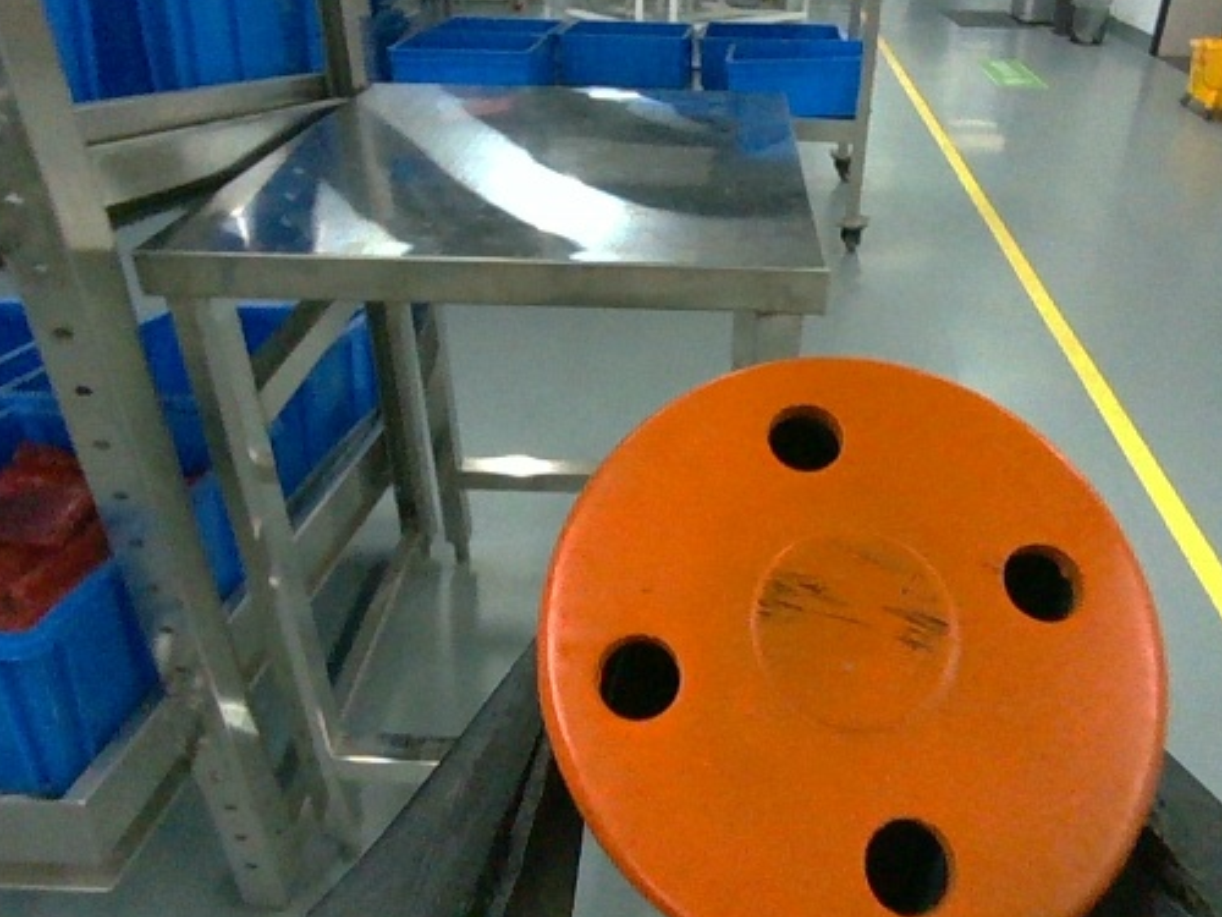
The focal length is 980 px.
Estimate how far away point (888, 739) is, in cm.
6.6
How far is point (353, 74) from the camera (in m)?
1.23
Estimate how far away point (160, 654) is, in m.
0.89
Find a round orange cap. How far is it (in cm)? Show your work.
Pixel: (851, 656)
Edge pixels: (541, 672), (1164, 672)
Size in the image = 1164 - 541 = 623 px
Physical size ≈ 4.4 cm
Depth = focal length * physical size / size in the image = 980 * 4.4 / 623 = 6.9 cm
